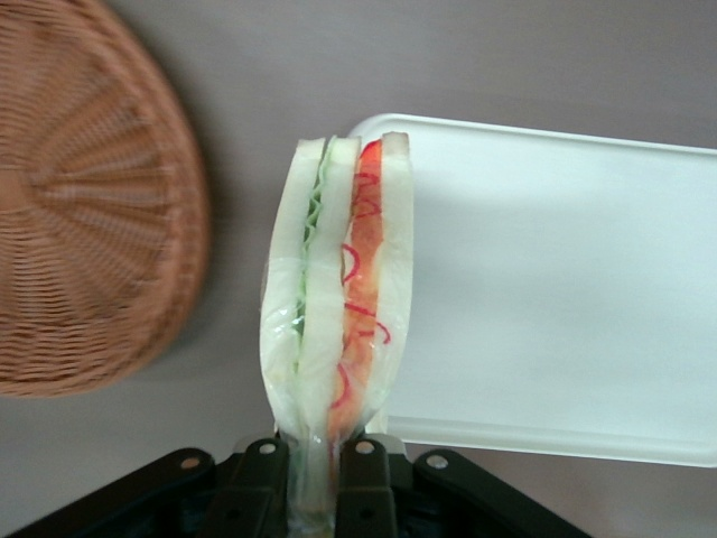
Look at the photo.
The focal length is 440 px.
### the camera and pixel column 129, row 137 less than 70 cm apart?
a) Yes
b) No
a) Yes

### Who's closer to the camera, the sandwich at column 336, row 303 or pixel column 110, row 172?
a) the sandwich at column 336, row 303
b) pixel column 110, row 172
a) the sandwich at column 336, row 303

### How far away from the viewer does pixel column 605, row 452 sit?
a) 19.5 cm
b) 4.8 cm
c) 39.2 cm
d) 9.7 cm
c) 39.2 cm

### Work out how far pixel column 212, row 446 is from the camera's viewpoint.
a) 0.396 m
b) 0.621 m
a) 0.396 m

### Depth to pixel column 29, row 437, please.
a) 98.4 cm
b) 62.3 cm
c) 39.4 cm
c) 39.4 cm

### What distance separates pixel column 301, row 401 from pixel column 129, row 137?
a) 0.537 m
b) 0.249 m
b) 0.249 m

